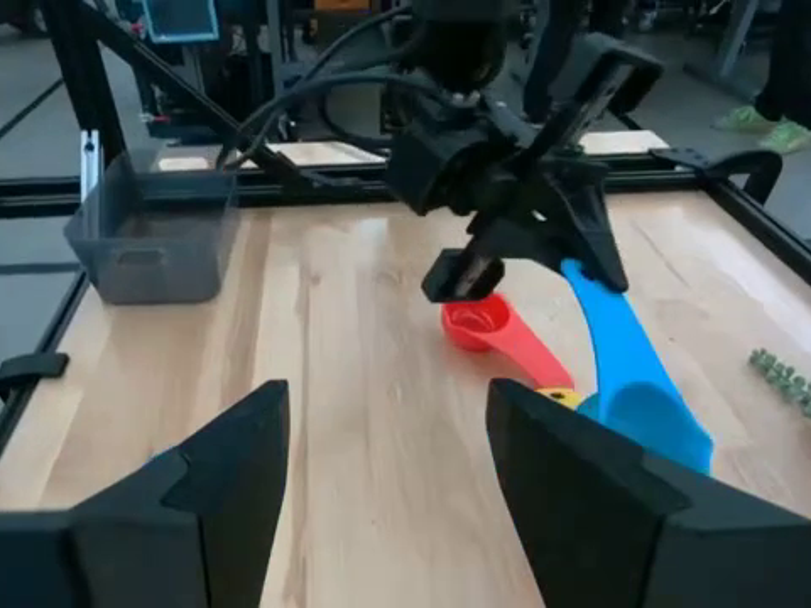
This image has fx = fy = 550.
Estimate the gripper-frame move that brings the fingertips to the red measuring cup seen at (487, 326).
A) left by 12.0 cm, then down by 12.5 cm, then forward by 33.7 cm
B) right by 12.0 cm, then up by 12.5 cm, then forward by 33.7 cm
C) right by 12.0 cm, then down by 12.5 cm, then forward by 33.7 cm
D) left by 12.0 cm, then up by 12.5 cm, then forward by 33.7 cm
C
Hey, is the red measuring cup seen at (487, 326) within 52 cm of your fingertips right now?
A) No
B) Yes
B
